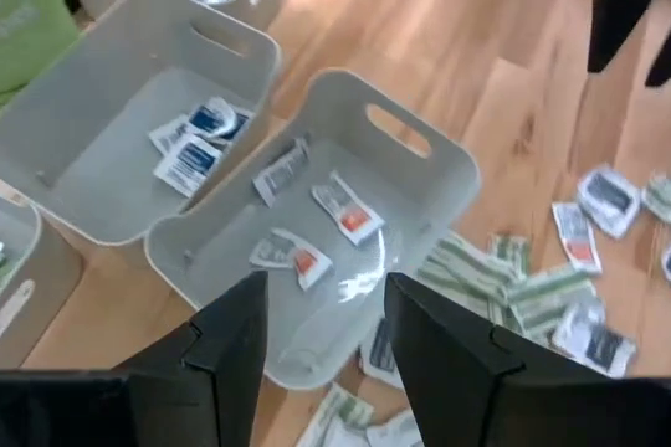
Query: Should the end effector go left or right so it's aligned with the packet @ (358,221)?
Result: Right, as far as I can tell.
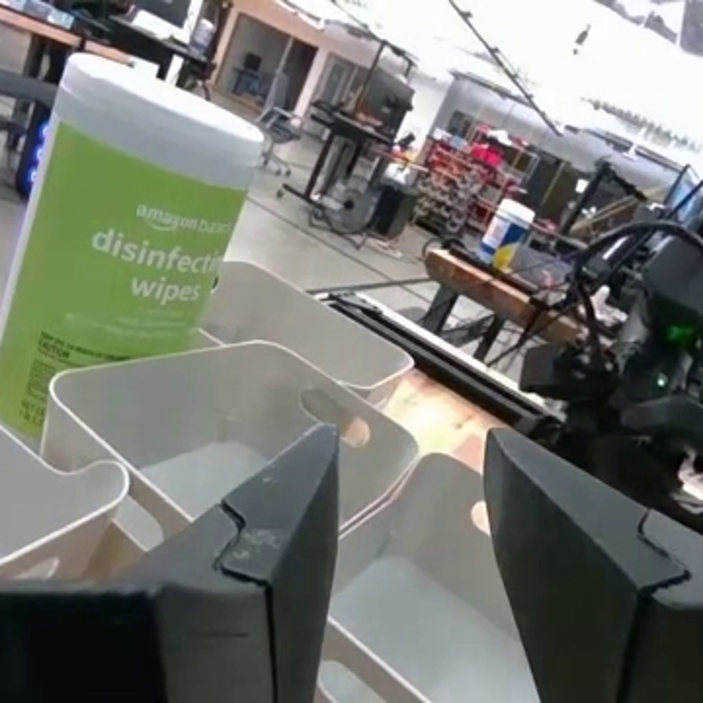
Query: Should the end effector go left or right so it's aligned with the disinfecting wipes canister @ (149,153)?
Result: Left, as far as I can tell.
